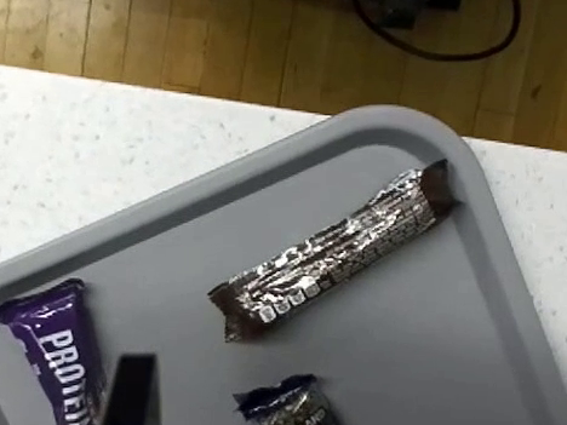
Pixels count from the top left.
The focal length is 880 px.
Prompt: nearer the camera? the grey tray at (465, 394) or the spot at (560, 16)
Response: The grey tray at (465, 394).

Prompt: i need the depth for the purple protein bar at (58, 355)
[centimetres] Write numbers in words.
Response: Forty-five centimetres.

Prompt: What is the distance between the camera and the spot at (236, 12) in centimetres? Write numbers in words.
Response: One hundred thirty centimetres.

Prompt: How far into the scene is the spot at (456, 336), counting from the camera in centimetres? Write numbers in words.
Response: Forty-eight centimetres.

